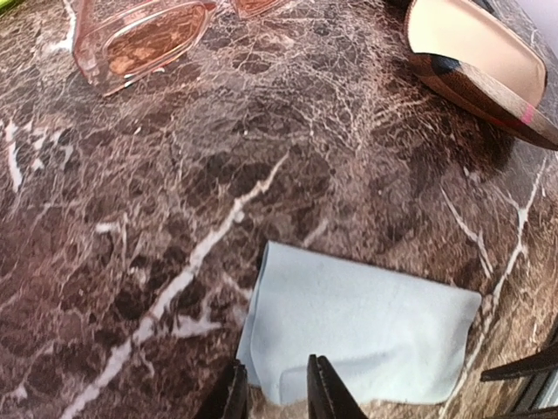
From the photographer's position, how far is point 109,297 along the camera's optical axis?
0.109m

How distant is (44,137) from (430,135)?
0.707ft

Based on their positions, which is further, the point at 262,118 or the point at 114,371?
the point at 262,118

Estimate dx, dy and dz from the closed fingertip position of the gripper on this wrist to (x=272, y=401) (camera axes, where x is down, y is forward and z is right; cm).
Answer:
(3.1, 2.3, -0.2)

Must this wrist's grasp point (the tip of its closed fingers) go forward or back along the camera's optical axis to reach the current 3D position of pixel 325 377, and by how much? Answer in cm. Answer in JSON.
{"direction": "back", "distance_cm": 1.7}

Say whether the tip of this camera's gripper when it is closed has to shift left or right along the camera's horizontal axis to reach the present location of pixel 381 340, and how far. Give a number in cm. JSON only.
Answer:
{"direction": "right", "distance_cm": 5.1}

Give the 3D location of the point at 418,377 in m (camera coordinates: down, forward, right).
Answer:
(0.091, 0.132, 0.080)

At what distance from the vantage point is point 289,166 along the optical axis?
13.8 centimetres

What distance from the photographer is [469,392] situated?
0.139 metres

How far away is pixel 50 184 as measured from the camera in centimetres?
11.0

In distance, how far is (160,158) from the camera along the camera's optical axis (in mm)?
125

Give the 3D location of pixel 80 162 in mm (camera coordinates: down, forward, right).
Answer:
(-22, 116, -87)

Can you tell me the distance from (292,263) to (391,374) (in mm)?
80

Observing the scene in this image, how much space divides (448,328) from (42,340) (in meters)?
0.208

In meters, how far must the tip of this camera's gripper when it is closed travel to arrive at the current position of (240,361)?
0.030

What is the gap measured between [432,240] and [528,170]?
15.0 cm

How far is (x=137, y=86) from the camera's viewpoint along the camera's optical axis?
5.06 inches

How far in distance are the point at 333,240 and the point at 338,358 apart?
0.182ft

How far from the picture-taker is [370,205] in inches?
5.69

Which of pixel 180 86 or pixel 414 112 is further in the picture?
pixel 414 112

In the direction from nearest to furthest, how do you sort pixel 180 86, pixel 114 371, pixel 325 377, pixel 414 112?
pixel 325 377 < pixel 114 371 < pixel 180 86 < pixel 414 112

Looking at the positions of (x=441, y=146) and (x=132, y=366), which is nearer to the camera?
(x=132, y=366)

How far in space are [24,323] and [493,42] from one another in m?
0.337

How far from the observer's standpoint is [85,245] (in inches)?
4.34

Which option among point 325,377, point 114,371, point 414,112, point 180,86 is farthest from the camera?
point 414,112

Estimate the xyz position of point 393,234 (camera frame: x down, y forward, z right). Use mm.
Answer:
(12, 145, 63)

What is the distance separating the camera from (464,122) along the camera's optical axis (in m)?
0.178
